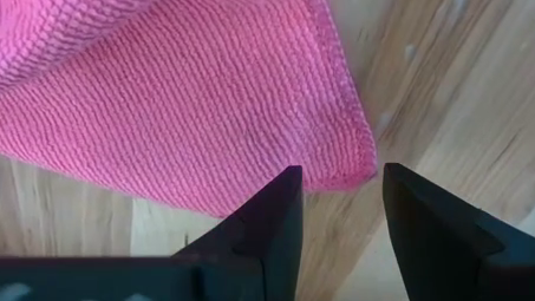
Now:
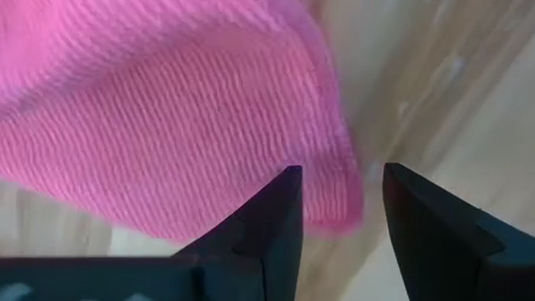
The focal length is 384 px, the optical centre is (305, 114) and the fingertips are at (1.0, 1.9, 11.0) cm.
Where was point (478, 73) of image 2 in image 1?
[484, 8]
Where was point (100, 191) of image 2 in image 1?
[115, 164]
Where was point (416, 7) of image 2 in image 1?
out of view
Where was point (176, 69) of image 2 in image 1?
[170, 26]
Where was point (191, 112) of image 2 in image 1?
[191, 72]
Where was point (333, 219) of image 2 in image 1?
[346, 174]
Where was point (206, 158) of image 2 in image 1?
[211, 120]
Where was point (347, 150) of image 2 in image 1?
[354, 101]
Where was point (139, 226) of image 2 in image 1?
[157, 196]
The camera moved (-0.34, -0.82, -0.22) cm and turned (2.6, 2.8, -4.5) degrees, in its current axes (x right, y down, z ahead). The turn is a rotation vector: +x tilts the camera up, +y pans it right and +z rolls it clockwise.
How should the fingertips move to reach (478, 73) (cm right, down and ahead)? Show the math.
Match in image 1: (484, 8)
Lens distortion: small
With the camera's turn undone = (484, 8) rotated by (-2.6, -2.8, 4.5) degrees = (467, 42)
Disparity in y = 42 − 73 = -31 px
Pixels from centre = 42 − 114 = -72 px
Depth = (focal length × move down − pixels from centre × move ahead) ÷ disparity = (384 × (-0.82) − (-72) × (-0.22)) ÷ (-31) = (-314.88 − 15.84) ÷ (-31) = -330.72 ÷ (-31) = 10.7 cm
Right of the camera = (x − centre x) × depth ÷ focal length = (478 − 305) × 10.7 ÷ 384 = 4.8 cm
Down from the camera = (y − centre y) × depth ÷ focal length = (73 − 114) × 10.7 ÷ 384 = -1.1 cm
From the fingertips = (right, down, depth) − fingertips = (4.8, -1.1, 10.7) − (1.0, 1.9, 11.0) = (3.8, -3.0, -0.3) cm
Between the fingers? no
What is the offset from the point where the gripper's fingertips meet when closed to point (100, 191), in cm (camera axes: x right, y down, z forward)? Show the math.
Match in image 1: (115, 164)
Lens distortion: small
With the camera's turn undone = (115, 164) rotated by (-2.6, -2.8, 4.5) degrees = (86, 167)
Disparity in y = 167 − 191 = -24 px
Pixels from centre = 167 − 114 = 53 px
Depth = (focal length × move down − pixels from centre × move ahead) ÷ disparity = (384 × (-0.82) − 53 × (-0.22)) ÷ (-24) = (-314.88 − (-11.66)) ÷ (-24) = -303.22 ÷ (-24) = 12.6 cm
Right of the camera = (x − centre x) × depth ÷ focal length = (100 − 305) × 12.6 ÷ 384 = -6.7 cm
Down from the camera = (y − centre y) × depth ÷ focal length = (191 − 114) × 12.6 ÷ 384 = 2.5 cm
From the fingertips = (right, down, depth) − fingertips = (-6.7, 2.5, 12.6) − (1.0, 1.9, 11.0) = (-7.7, 0.6, 1.6) cm
Between the fingers? no
